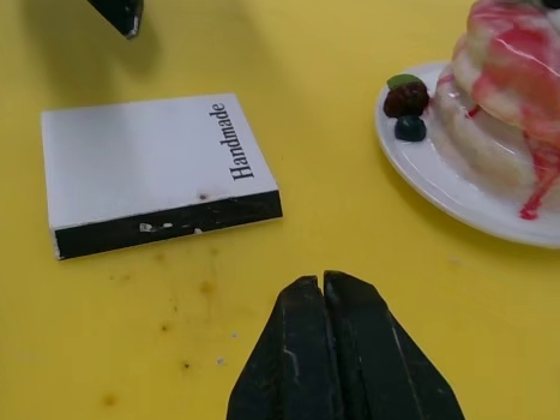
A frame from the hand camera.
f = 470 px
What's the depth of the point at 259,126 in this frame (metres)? 0.221 metres
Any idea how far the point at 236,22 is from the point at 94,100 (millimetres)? 102 millimetres
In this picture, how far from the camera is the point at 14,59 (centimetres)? 22.7 centimetres
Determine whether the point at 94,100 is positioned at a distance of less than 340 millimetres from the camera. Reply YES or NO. YES
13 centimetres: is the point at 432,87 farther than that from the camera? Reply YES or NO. YES
